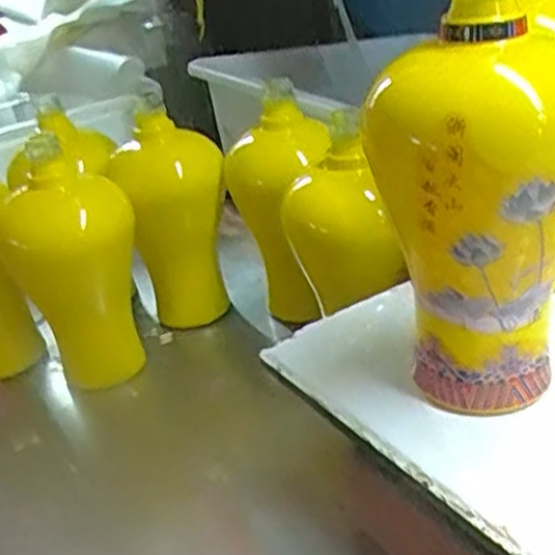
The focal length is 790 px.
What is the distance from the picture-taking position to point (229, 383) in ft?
2.194

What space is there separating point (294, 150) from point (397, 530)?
36.0cm

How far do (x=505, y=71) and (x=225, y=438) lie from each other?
0.378 m

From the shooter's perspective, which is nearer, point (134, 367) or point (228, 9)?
point (134, 367)

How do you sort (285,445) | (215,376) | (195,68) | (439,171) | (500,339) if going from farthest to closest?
1. (195,68)
2. (215,376)
3. (285,445)
4. (500,339)
5. (439,171)

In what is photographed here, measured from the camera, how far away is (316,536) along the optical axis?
50.3 centimetres

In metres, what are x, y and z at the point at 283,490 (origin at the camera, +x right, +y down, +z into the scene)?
(0.004, 0.147, 0.545)

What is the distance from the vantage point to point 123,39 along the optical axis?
1.069 meters

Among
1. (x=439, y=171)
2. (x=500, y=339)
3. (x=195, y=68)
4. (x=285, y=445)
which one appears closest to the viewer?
(x=439, y=171)

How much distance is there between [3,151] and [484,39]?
26.97 inches

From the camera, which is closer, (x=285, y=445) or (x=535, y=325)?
(x=535, y=325)

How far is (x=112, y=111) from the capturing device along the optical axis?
3.057ft

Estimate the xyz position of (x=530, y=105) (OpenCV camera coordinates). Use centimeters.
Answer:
(10.4, -7.1, 32.2)

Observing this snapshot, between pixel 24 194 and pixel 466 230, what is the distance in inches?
15.02

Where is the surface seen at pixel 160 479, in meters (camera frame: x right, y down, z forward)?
(-0.086, 0.148, 0.578)

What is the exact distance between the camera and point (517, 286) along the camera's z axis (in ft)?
1.145

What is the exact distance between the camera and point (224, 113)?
94.3cm

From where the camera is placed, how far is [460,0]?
32.4 centimetres

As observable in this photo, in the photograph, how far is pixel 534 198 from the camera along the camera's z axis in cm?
31.3

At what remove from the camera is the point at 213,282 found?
732 millimetres

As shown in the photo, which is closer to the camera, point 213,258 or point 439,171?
point 439,171

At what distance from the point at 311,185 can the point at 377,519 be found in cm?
25.2

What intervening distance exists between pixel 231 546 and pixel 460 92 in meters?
0.329
